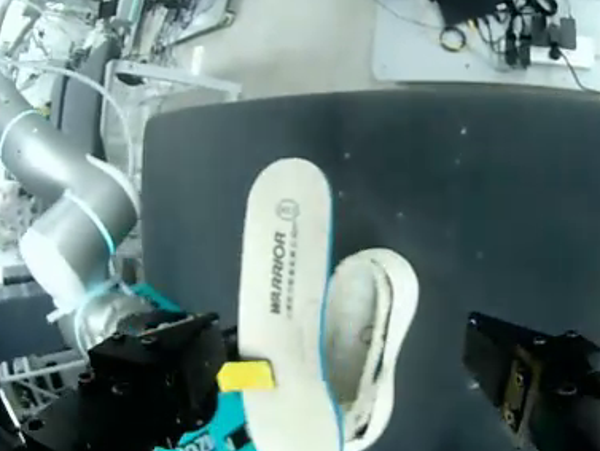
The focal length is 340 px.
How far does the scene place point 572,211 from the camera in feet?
0.675

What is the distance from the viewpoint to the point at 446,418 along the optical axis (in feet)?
0.967

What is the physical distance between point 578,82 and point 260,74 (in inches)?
50.78

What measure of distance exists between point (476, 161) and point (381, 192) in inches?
3.93

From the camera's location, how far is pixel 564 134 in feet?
0.664

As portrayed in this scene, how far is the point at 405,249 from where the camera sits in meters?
0.313

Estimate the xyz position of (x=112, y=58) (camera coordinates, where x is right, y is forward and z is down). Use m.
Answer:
(-0.748, 1.035, -0.617)

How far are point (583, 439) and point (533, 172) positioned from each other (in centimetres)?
25.0

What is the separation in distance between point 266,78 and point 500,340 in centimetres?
152.4

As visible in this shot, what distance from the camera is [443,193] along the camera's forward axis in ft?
0.923

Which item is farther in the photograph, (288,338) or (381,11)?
(381,11)

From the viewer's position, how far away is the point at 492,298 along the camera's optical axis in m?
0.259

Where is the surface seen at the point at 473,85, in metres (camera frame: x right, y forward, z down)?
(0.494, 0.819, -0.404)

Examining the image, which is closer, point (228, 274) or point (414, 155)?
point (414, 155)

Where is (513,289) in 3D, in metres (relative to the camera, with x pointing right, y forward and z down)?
(0.181, 0.245, 0.058)

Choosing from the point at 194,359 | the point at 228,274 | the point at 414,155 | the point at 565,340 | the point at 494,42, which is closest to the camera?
the point at 565,340

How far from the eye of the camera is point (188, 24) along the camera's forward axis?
1.740 meters

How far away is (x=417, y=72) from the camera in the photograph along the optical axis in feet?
2.957

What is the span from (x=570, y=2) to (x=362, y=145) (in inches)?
34.32

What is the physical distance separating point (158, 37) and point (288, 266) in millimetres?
2600

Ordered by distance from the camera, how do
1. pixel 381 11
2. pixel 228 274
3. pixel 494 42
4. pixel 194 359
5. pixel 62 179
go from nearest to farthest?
pixel 194 359 → pixel 62 179 → pixel 228 274 → pixel 494 42 → pixel 381 11

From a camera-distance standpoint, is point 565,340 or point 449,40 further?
point 449,40

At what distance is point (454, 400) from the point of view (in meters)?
0.289
